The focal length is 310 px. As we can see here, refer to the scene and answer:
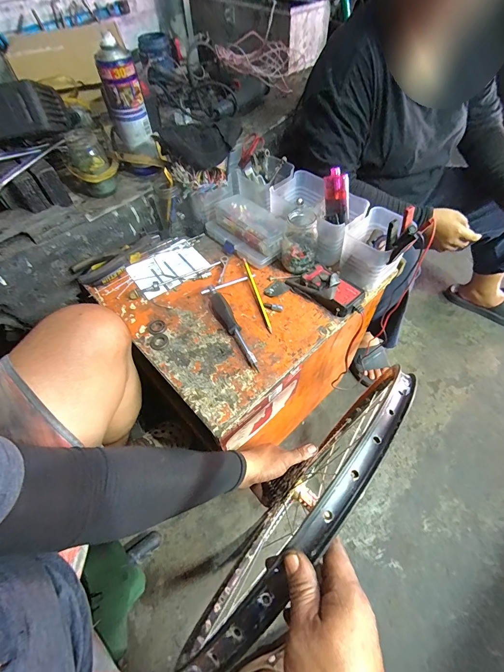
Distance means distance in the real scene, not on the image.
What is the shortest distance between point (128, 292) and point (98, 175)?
9.20 inches

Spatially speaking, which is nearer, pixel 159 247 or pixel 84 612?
pixel 84 612

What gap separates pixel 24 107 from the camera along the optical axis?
0.522m

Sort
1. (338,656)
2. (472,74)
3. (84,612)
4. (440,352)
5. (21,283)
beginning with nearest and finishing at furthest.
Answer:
(338,656) < (84,612) < (21,283) < (472,74) < (440,352)

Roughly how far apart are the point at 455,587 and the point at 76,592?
78.3 cm

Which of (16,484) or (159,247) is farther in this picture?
(159,247)

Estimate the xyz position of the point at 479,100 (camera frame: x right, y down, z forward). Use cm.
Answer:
(52.2, -54.0, 71.2)

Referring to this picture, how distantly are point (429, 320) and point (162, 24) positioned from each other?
4.544 feet

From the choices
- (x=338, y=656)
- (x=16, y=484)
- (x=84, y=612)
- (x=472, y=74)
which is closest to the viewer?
(x=338, y=656)

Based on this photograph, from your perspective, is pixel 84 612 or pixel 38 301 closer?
pixel 84 612

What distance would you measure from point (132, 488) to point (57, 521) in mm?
86

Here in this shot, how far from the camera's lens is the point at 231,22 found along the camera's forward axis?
3.181 feet

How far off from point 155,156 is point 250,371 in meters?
0.501

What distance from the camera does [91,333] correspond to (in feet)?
1.351

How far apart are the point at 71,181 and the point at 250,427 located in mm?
637

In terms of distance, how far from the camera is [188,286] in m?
0.594

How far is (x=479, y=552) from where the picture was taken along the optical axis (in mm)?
729

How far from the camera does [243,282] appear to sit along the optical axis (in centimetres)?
58.9

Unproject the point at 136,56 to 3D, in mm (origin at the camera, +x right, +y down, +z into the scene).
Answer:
(-343, -832, 925)

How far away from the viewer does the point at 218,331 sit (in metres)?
0.532

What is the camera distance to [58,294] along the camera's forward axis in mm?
611

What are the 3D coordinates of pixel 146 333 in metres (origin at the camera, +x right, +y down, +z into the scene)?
(-0.182, -0.005, 0.534)

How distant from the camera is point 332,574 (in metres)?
0.267
